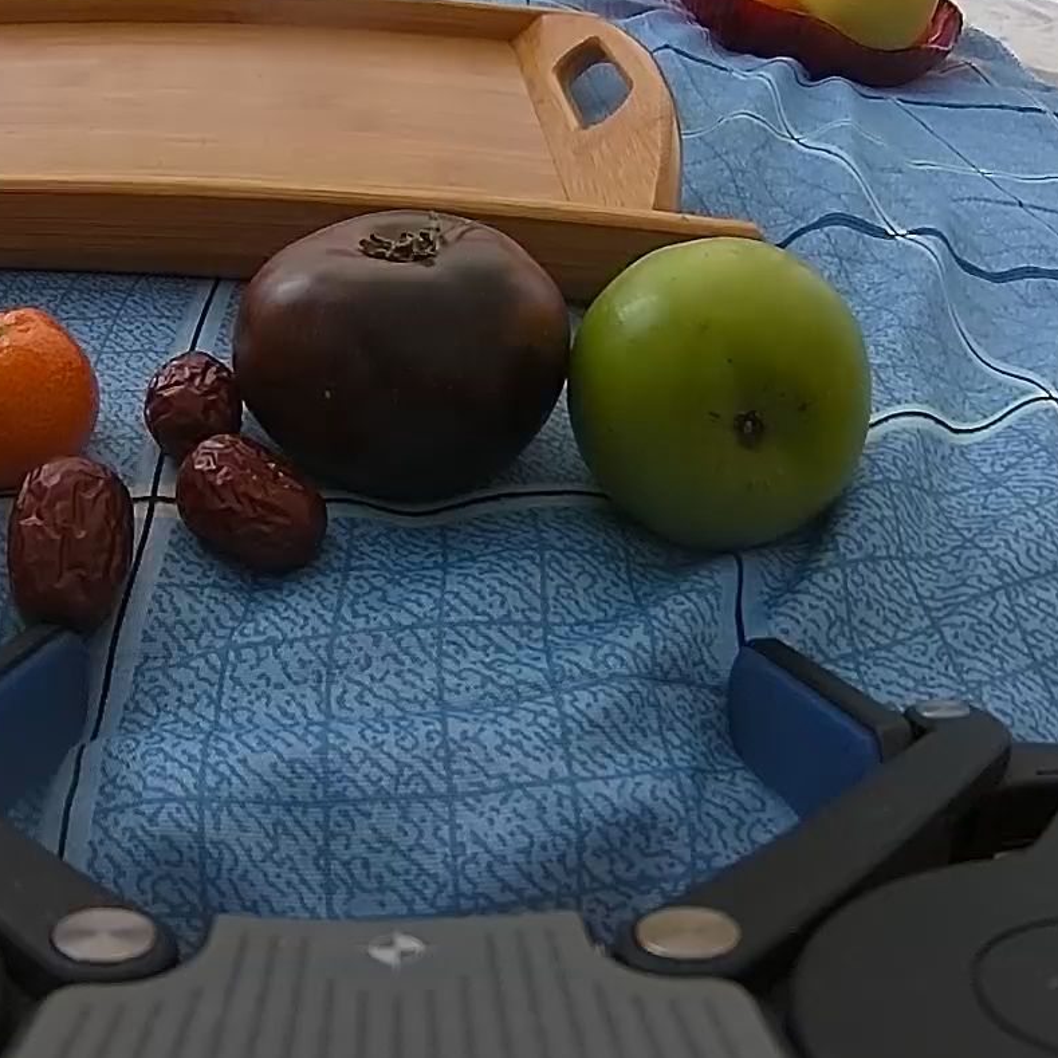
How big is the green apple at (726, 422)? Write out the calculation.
Actual size ≈ 5.5 cm
Endpoints: (686, 241), (754, 546)
Apparent size = √((754 − 686)² + (546 − 241)²) = 312 px
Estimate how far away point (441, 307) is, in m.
0.175
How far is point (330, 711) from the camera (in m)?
0.141
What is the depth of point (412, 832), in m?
0.124
